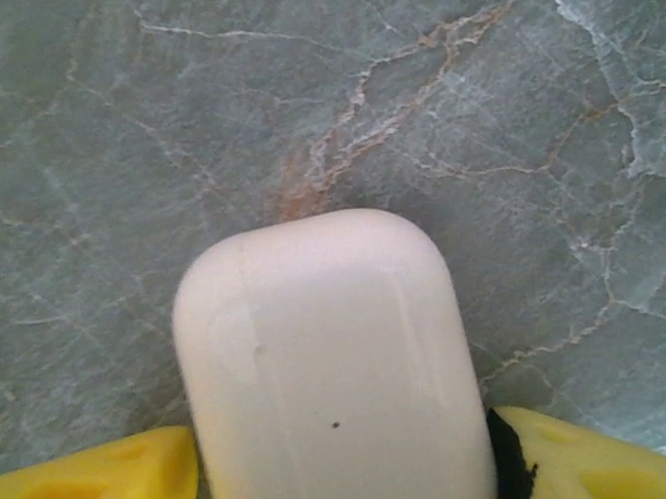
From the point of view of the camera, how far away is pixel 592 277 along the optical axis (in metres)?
0.094

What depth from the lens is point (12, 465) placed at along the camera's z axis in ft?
0.323

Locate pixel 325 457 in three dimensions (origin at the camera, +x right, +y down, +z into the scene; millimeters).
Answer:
(-1, 30, 75)

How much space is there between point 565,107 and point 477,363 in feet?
0.160

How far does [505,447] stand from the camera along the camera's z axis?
0.270 feet

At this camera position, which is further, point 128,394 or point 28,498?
point 128,394

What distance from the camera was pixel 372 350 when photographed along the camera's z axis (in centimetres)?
7.6

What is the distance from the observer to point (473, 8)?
0.093 metres

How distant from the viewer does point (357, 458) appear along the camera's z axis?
0.075 meters

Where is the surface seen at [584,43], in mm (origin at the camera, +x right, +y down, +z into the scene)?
(45, -37, 93)

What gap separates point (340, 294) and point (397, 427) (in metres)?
0.021

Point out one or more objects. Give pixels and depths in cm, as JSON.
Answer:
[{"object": "white pebble-shaped charging case", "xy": [331, 390], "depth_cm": 7.6}]

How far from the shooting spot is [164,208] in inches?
3.78

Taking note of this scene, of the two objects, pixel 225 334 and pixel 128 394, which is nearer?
pixel 225 334

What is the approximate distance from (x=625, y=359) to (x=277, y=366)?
0.063 meters

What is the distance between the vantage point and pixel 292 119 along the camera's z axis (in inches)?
3.73

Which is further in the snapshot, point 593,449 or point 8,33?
point 8,33
